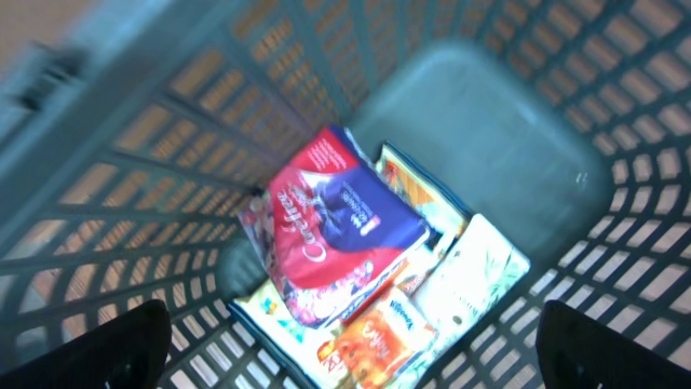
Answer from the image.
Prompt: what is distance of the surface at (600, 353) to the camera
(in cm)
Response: 6.7 centimeters

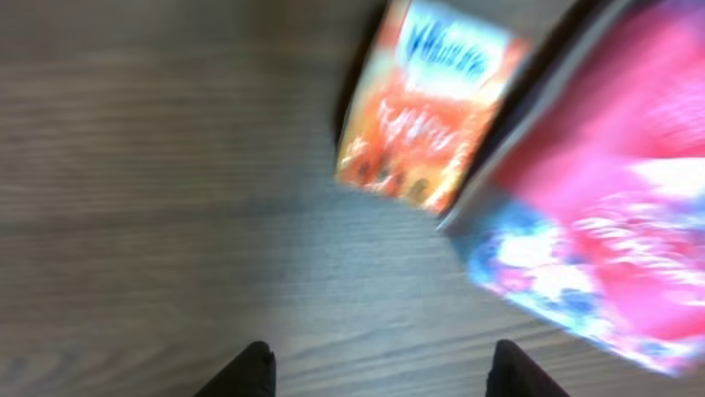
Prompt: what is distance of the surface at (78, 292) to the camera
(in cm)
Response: 25.6 centimeters

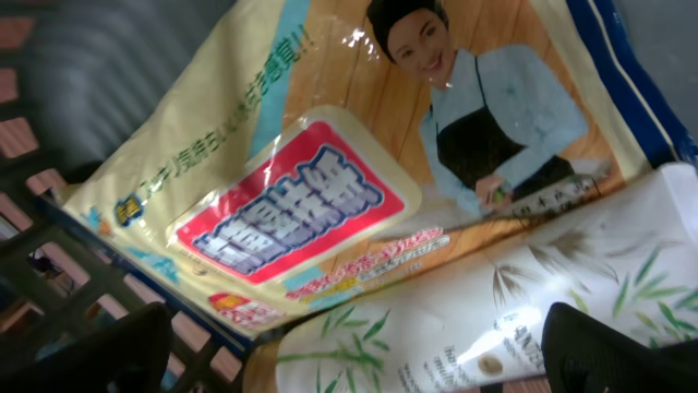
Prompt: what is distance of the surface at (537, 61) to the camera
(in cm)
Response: 9.4 centimeters

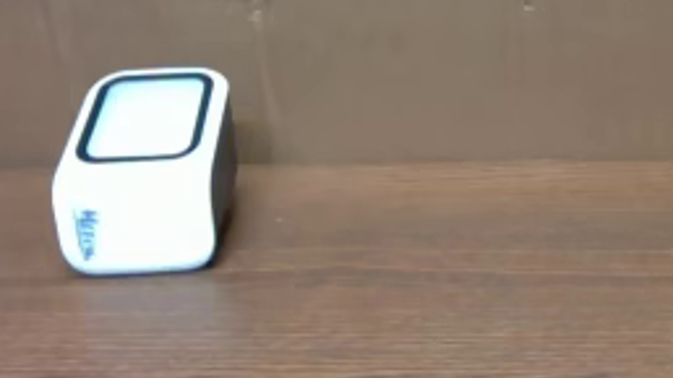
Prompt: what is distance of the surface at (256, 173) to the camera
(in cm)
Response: 65.7 centimeters

